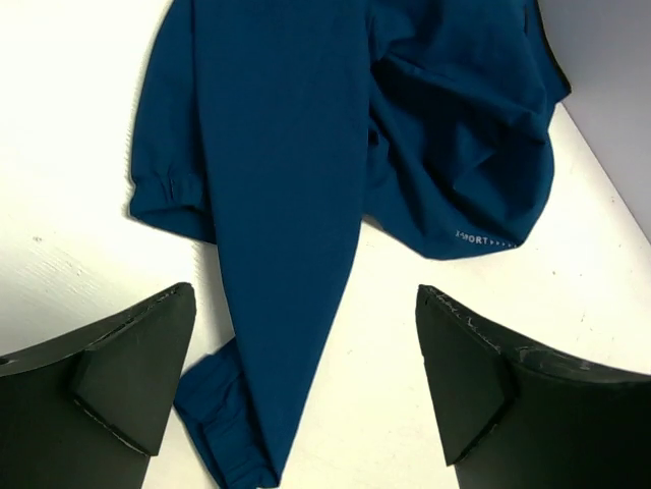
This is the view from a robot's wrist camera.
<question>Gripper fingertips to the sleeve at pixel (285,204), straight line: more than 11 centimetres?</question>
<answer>yes</answer>
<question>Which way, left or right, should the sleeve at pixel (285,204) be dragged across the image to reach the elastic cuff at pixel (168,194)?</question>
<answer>left</answer>
